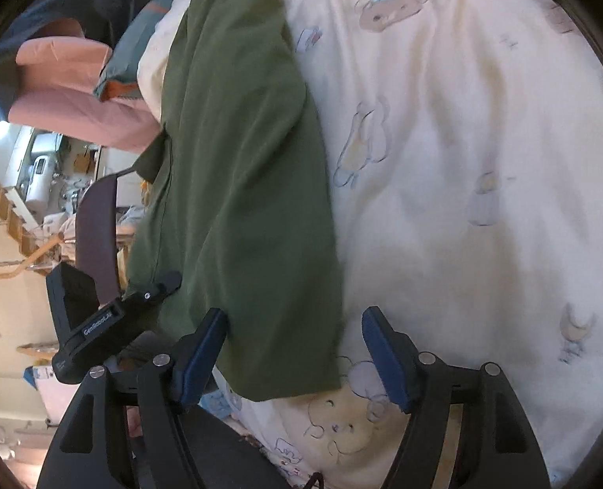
Quick one: depth of the spot at (385, 313)?
~99 mm
Quick one: depth of the spot at (111, 171)?
~1841 mm
Quick one: depth of the spot at (165, 211)?
~203 mm
Quick one: depth of the spot at (319, 84)?
~128 mm
Quick one: depth of the spot at (401, 314)?
~94 mm
Quick one: depth of the spot at (322, 303)?
~114 mm
Where along the depth axis is the spot at (381, 310), counting from the camera?
~101 mm
